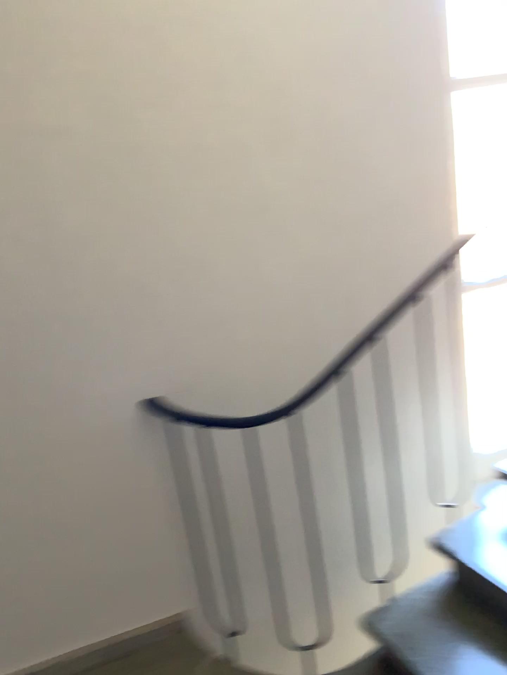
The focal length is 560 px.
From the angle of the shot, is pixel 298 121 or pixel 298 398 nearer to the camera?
pixel 298 121

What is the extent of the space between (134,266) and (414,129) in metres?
1.11

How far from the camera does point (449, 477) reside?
7.90ft

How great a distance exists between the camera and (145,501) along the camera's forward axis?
1.98 metres

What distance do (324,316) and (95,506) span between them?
1041mm

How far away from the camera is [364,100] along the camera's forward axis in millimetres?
1933

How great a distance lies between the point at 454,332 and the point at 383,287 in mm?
405

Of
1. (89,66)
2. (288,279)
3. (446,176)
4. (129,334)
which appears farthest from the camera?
(446,176)

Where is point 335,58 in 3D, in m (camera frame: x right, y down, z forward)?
(0.27, -0.90, 1.87)

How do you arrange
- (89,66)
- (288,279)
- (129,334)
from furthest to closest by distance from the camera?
1. (288,279)
2. (129,334)
3. (89,66)

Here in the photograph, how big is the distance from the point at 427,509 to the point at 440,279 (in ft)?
3.20

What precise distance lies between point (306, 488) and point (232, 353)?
652 mm

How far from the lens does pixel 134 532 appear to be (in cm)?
199

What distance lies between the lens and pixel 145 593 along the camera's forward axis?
2.05 m

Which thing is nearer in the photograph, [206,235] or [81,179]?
[81,179]

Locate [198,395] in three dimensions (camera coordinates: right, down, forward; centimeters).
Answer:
(-19, 23, 196)

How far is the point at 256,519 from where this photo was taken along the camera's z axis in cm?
214

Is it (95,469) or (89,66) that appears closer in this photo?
(89,66)

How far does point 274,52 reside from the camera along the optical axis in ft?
5.90

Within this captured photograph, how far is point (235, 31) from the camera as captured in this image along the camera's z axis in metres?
1.75

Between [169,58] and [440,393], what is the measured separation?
1617mm

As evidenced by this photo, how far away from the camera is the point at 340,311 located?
208cm

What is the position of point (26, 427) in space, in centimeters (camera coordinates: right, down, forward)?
(-72, 31, 179)
